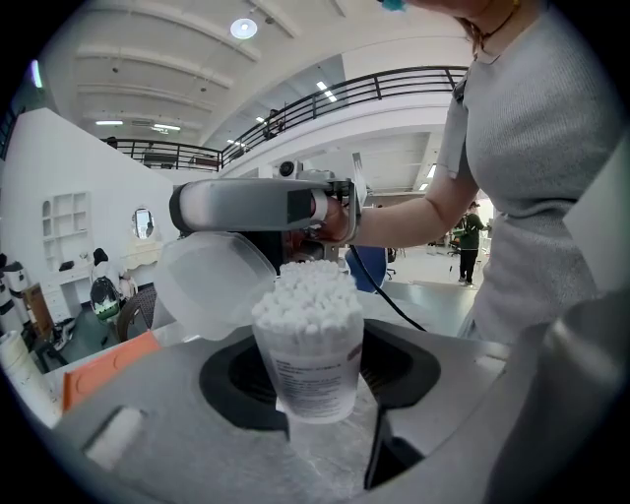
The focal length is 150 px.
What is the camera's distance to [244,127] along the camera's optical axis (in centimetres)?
536.7

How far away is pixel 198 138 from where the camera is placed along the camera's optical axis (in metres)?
4.892

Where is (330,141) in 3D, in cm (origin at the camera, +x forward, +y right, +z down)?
(218.4, 21.8, -177.3)

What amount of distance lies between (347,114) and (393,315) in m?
2.718

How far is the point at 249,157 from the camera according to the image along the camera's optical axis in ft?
10.292

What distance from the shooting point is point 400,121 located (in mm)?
1579

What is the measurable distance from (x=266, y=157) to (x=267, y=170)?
0.313 m

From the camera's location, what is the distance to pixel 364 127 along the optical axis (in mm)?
1844

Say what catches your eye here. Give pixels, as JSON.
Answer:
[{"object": "clear cotton swab container", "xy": [309, 345]}]

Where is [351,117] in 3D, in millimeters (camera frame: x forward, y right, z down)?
(1854, 540, -2016)

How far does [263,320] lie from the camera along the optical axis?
0.107 metres

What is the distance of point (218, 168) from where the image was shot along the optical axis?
422.2cm

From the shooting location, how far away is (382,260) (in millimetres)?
1190
